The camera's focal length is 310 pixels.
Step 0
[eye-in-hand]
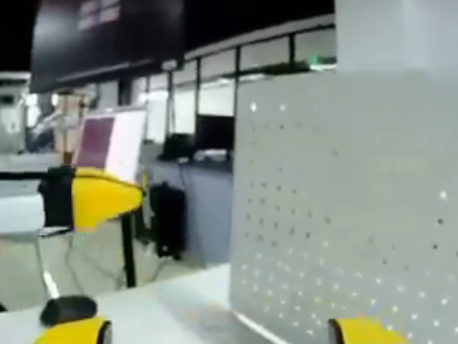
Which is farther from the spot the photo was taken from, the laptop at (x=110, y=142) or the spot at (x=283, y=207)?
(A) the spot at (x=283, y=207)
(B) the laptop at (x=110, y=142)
B
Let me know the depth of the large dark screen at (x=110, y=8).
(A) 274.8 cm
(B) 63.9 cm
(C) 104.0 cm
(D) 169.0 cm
B
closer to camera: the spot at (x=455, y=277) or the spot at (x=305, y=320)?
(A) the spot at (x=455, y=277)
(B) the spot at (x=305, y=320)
A
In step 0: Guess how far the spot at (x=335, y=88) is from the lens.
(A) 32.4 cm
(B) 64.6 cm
A
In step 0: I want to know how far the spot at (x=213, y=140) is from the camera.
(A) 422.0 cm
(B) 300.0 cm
B
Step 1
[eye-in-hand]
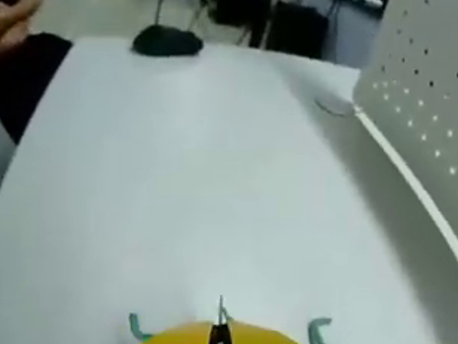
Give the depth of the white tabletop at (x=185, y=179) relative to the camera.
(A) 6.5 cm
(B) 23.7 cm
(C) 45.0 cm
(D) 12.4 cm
B
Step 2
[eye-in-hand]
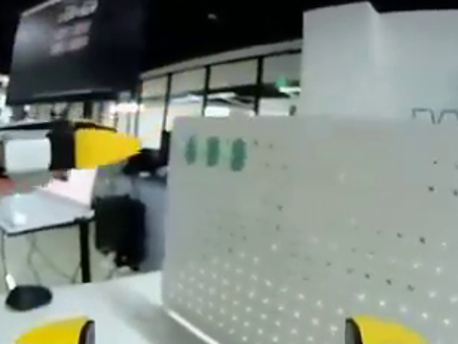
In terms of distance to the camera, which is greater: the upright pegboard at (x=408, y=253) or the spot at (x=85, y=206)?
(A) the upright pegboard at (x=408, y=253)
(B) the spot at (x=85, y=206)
B
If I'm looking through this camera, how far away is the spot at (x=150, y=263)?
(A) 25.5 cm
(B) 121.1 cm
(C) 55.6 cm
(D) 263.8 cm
D
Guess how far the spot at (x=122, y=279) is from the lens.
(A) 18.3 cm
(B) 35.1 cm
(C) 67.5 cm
C
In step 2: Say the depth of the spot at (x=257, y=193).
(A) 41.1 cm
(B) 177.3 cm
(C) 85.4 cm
A
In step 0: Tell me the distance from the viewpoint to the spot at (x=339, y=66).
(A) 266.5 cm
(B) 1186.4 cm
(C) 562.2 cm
A
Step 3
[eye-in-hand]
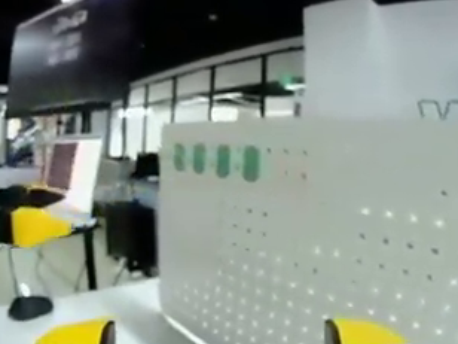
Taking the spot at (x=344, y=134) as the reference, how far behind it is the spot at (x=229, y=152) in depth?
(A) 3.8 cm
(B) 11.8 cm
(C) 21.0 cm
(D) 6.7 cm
B
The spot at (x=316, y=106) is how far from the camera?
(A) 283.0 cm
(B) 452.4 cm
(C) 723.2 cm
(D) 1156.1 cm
A
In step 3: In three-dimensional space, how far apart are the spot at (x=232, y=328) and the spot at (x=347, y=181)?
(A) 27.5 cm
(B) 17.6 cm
A
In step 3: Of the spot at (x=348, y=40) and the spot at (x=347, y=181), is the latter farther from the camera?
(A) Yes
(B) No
B
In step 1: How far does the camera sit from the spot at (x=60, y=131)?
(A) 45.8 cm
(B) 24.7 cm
B
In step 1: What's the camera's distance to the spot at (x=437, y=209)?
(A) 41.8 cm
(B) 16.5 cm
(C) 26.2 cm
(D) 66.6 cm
C
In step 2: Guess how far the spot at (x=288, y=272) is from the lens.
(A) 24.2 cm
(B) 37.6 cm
B
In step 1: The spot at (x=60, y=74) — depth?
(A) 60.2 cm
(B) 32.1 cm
B
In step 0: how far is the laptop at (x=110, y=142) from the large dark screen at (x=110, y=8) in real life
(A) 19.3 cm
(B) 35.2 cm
B
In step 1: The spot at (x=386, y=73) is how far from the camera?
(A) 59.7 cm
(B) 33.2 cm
B
